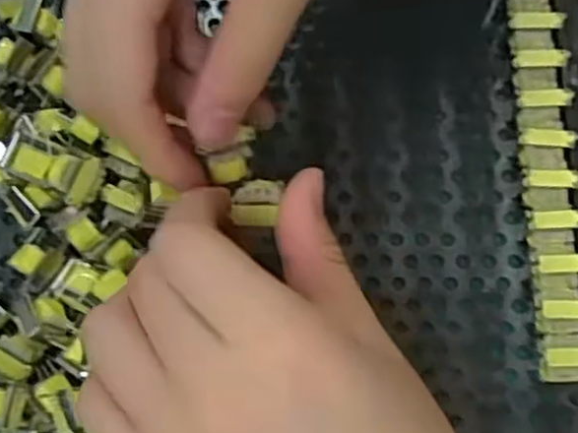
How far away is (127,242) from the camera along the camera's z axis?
0.272m

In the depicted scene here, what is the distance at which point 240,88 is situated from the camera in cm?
22.2

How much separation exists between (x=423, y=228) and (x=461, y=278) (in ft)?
0.080

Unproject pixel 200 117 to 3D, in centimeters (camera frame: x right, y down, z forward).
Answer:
(-2.7, -3.0, 22.4)

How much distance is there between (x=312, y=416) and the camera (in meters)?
0.182

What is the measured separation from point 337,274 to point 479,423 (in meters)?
0.101

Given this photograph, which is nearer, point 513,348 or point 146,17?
point 146,17

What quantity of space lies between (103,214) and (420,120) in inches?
5.31

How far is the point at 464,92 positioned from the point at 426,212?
5.7 centimetres

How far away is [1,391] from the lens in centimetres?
24.3

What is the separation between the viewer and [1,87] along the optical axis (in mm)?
292

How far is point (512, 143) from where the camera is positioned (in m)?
0.302

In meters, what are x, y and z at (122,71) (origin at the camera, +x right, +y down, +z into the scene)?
(-0.048, -0.041, 0.208)

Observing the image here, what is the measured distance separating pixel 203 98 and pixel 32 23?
0.376 ft

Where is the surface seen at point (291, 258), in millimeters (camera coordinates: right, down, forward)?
(1, 12, 218)

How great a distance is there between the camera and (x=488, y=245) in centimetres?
29.4

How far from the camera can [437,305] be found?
0.287 metres

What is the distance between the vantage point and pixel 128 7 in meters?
0.201

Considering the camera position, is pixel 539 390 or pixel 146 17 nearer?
pixel 146 17
